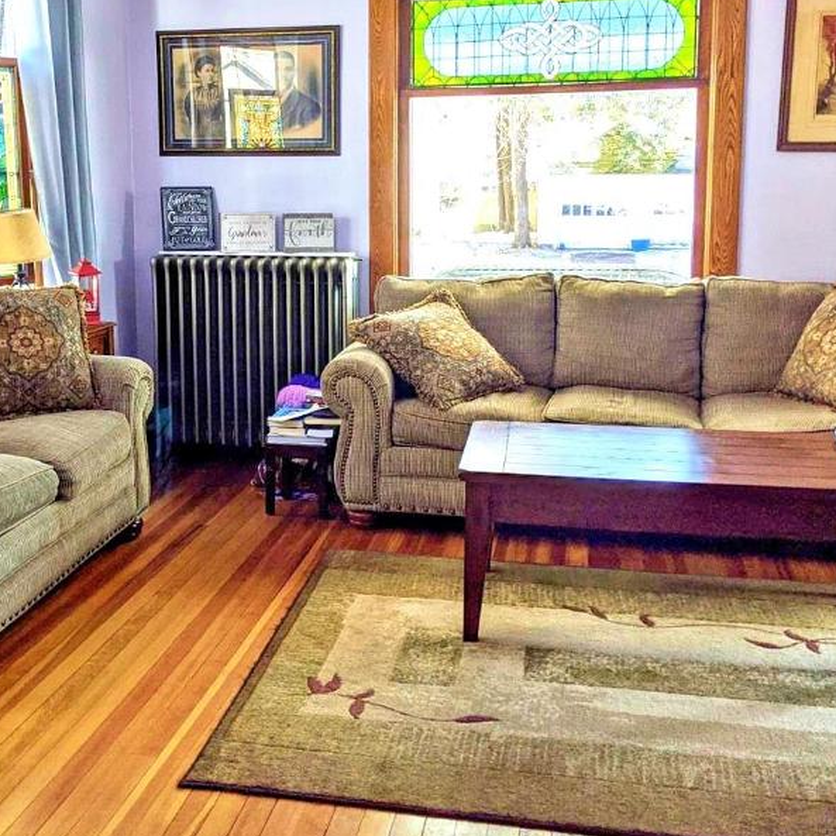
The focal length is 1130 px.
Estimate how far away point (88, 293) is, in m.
4.60
